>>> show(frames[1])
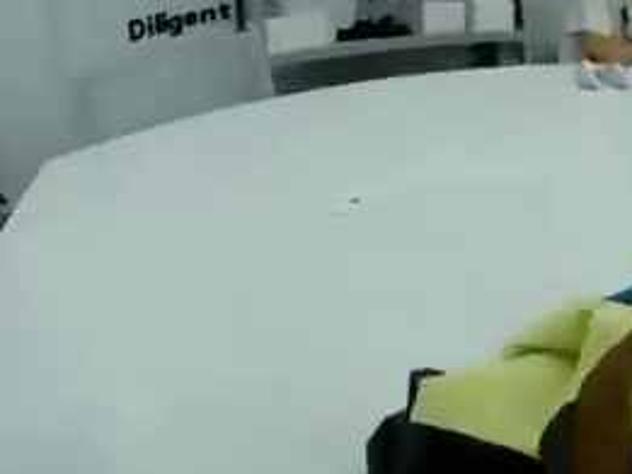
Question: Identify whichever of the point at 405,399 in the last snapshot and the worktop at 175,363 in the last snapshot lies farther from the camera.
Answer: worktop at 175,363 in the last snapshot

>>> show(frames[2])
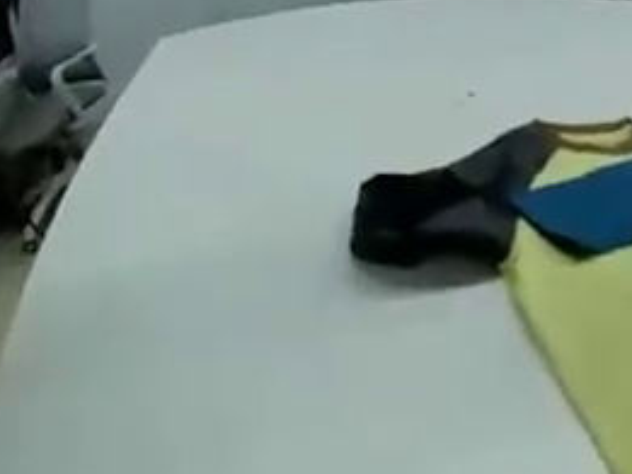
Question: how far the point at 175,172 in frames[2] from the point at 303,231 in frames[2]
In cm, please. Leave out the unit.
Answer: 19.3

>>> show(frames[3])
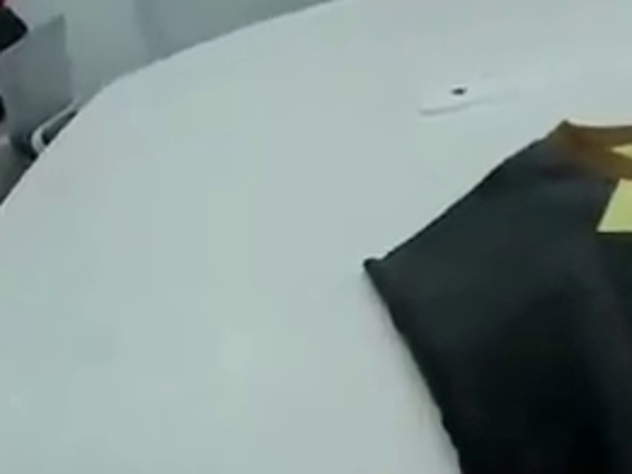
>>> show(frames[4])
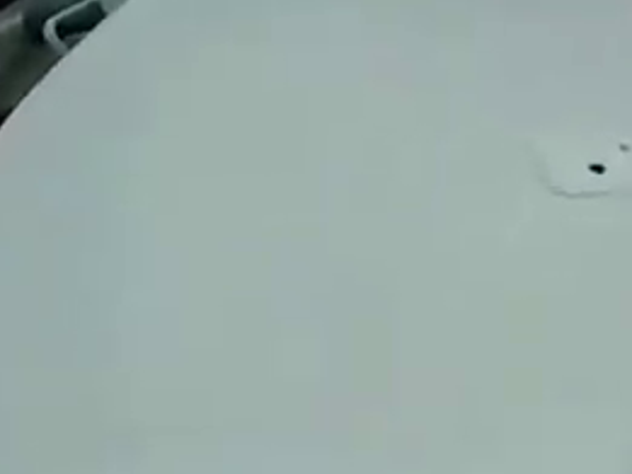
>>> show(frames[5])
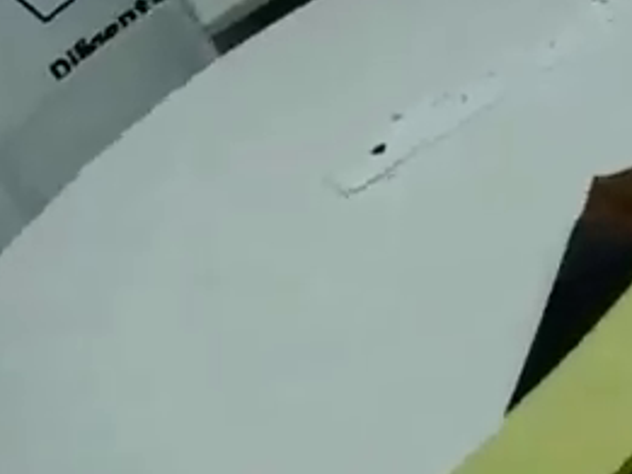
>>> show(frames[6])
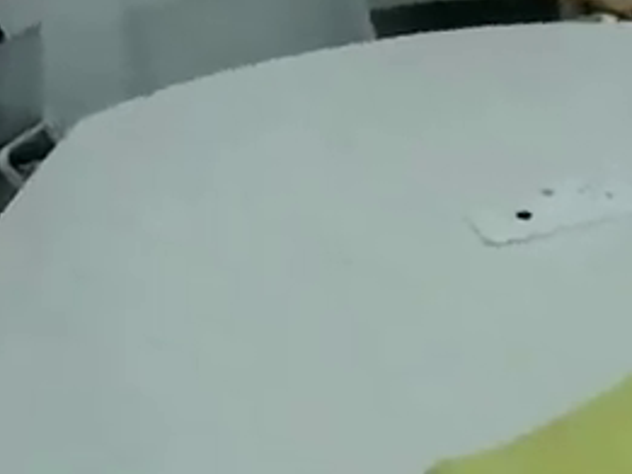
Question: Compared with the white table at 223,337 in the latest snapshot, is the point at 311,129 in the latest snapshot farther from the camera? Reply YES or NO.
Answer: YES

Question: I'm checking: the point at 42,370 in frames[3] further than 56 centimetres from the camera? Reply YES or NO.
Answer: NO

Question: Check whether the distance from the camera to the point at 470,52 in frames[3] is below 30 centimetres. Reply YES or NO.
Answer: NO

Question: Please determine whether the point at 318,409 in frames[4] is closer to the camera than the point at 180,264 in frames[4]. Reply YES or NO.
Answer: YES

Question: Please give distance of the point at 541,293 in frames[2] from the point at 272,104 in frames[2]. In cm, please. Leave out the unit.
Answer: 42.5

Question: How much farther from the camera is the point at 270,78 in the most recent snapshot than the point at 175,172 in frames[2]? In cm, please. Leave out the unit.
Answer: 18.2

